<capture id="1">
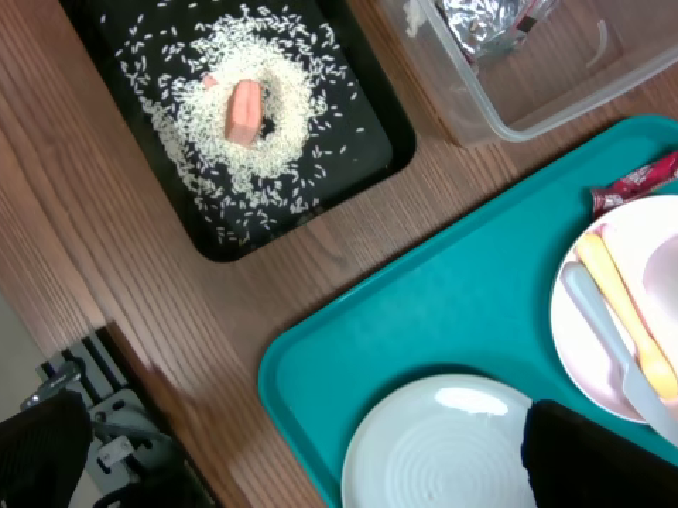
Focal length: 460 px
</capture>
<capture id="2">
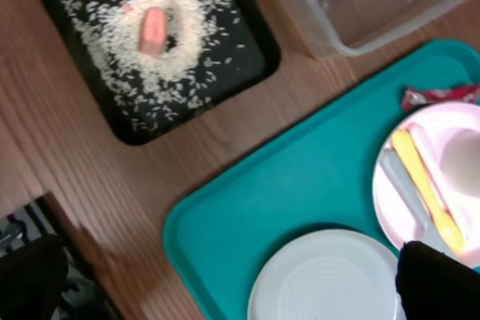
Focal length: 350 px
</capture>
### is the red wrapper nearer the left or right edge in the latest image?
Right

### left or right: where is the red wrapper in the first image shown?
Right

